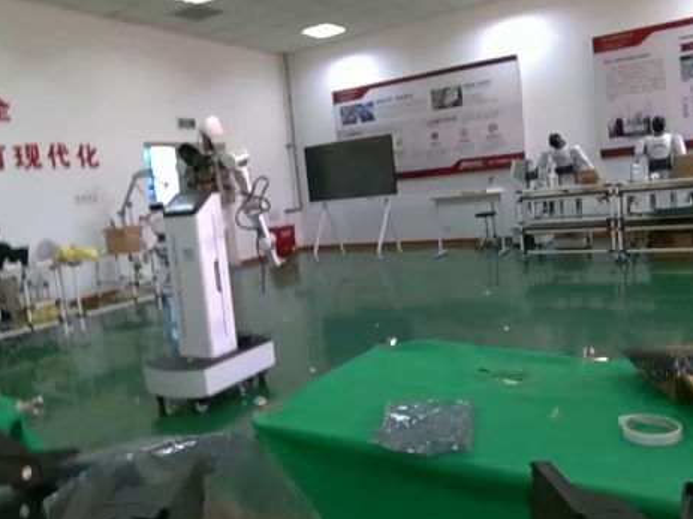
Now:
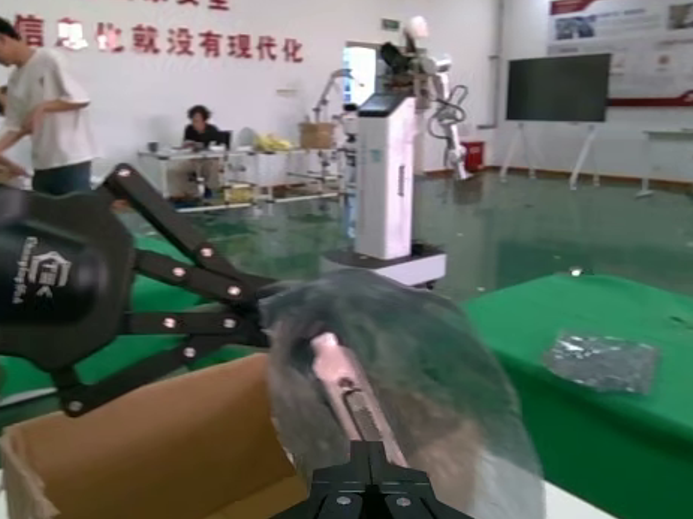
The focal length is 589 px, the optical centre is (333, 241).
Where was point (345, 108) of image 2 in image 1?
[151, 208]
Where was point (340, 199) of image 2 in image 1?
[158, 301]
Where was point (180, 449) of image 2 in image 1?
out of view
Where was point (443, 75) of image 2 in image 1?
[244, 169]
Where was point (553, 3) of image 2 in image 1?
[334, 94]
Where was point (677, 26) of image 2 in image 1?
[439, 107]
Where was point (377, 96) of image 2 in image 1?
[182, 195]
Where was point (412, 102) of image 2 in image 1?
[217, 197]
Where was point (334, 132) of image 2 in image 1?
[143, 233]
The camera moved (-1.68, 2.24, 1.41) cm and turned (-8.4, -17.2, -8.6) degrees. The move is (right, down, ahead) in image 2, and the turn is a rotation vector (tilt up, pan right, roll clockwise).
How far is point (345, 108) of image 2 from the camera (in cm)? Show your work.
Same point in image 1: (151, 208)
Lens distortion: small
With the camera's turn undone = (151, 208) rotated by (8.4, 17.2, 8.6) degrees = (344, 110)
Shift in y = 110 − 108 = 2 px, too small to triangulate
Depth by eye ≈ 675.6 cm
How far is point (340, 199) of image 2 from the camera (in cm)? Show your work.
Same point in image 1: (158, 301)
Lens distortion: small
With the camera's turn undone = (158, 301) rotated by (8.4, 17.2, 8.6) degrees = (339, 201)
Shift in y = 201 − 199 = 2 px, too small to triangulate
Depth by eye ≈ 629.9 cm
